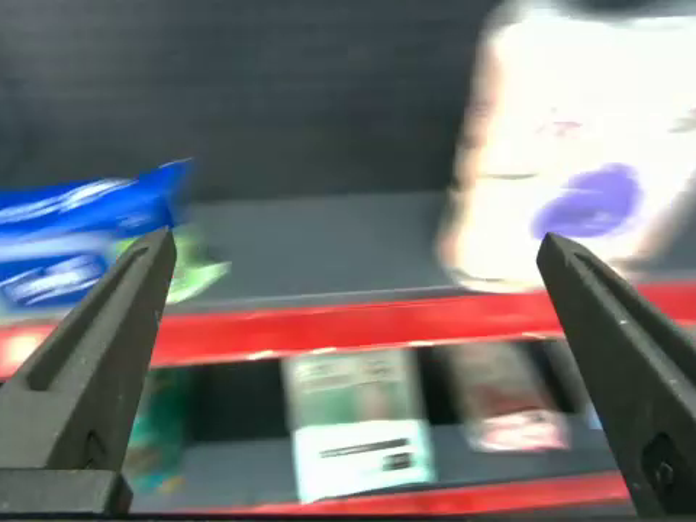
Input: How far off is the point at (200, 231) from whoever took this picture (mm)? A rough figure will do. Just the number.
Output: 422
Input: How far off is the point at (253, 447) from whoever took this picture (mm)? A rough figure will do. Just the number.
Output: 680
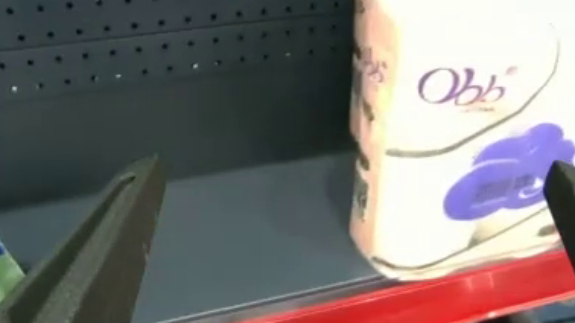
Input: How far off is the point at (195, 64) from whoever took this picture (mm)? A rough figure will do. Just the number.
Output: 511
Input: How far off is the point at (250, 19) from whoever took this picture (mm)? A rough figure will do. Just the number.
Output: 491
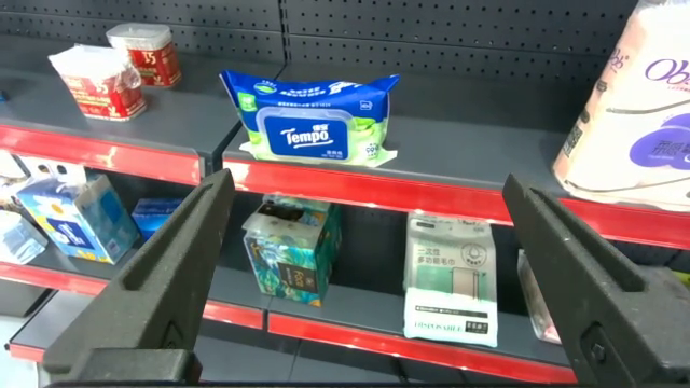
Input: How far off is the point at (562, 91) from whoever took this picture (mm)? A rough figure will do. Just the number.
Output: 581
Input: How far off is the point at (368, 123) from whoever took this picture (mm)? A rough figure will do. Just the number.
Output: 386
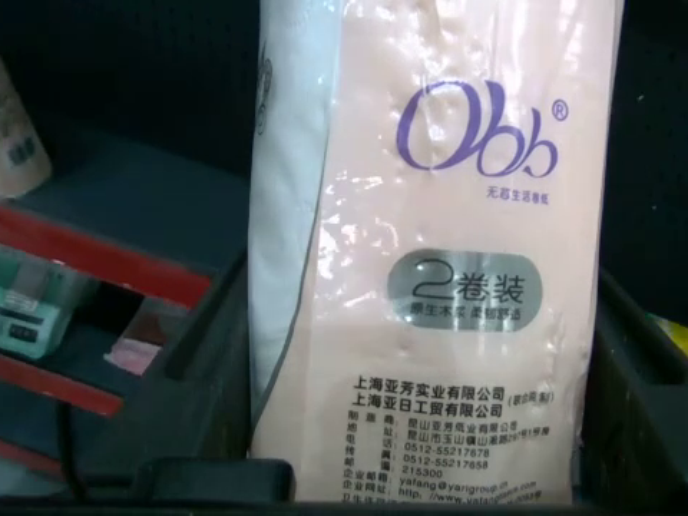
Input: How far off is the point at (207, 416) from whoever took this picture (mm)? A rough figure will do. Just the number.
Output: 77
Input: How far off is the point at (188, 128) from whoever took this picture (mm)? A rough figure will do. Just the number.
Output: 539
